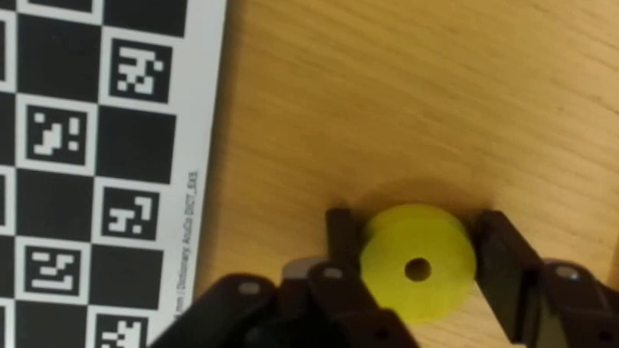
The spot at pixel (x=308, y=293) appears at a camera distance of 12 centimetres.
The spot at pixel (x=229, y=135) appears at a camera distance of 16 centimetres.
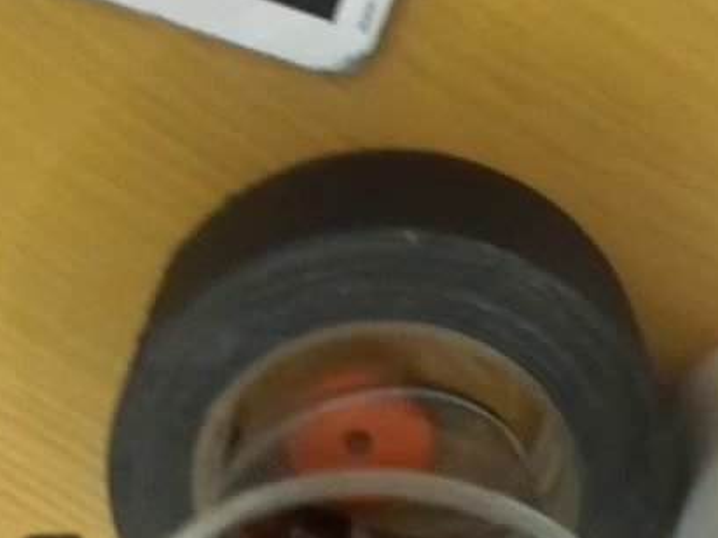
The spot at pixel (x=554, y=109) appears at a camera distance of 29 centimetres.
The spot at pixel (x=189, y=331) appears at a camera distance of 26 centimetres.
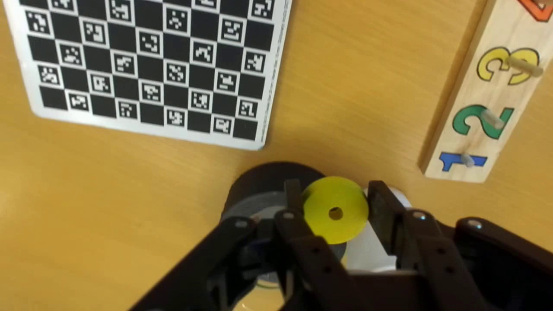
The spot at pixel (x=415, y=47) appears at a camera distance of 24 centimetres.
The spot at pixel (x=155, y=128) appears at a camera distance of 28 centimetres.
